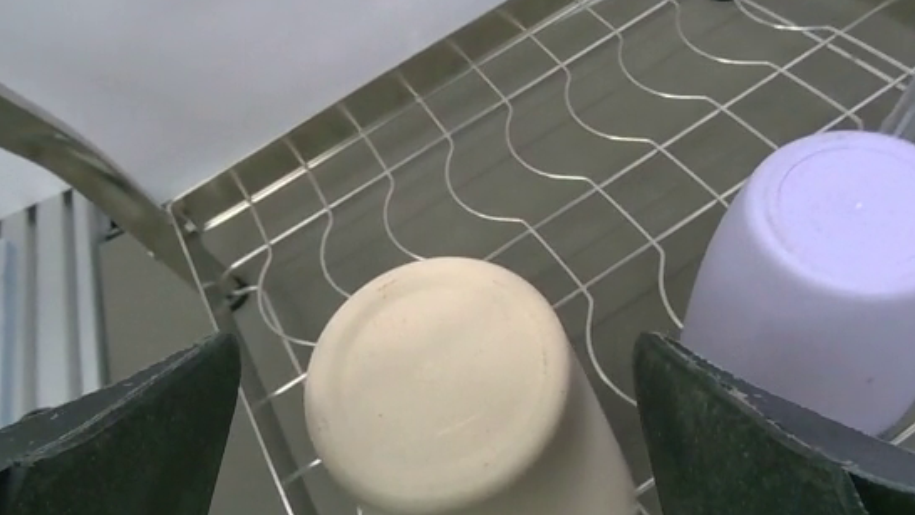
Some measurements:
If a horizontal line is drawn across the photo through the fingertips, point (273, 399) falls below it.
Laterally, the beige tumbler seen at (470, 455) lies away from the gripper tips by 0.007 m to the right.
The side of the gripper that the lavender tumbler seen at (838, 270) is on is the right.
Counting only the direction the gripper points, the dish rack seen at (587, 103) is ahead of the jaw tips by 0.263 m.
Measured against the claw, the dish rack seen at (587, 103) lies right.
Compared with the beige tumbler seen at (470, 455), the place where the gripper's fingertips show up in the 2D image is higher.
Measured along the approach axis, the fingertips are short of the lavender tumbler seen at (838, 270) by 0.018 m.
